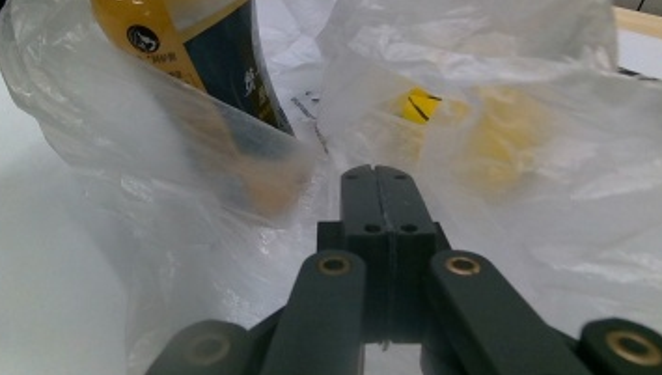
<question>depth from camera for pixel column 107, row 13
Tell me briefly.</question>
<answer>That's 0.137 meters.</answer>
<question>Range to the bottle at column 194, row 36? Tell me briefly. It may not be in the frame, in which case answer 'N/A'.</question>
<answer>The depth is 0.145 meters.</answer>
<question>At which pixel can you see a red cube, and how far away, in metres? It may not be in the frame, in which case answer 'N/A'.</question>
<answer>N/A</answer>
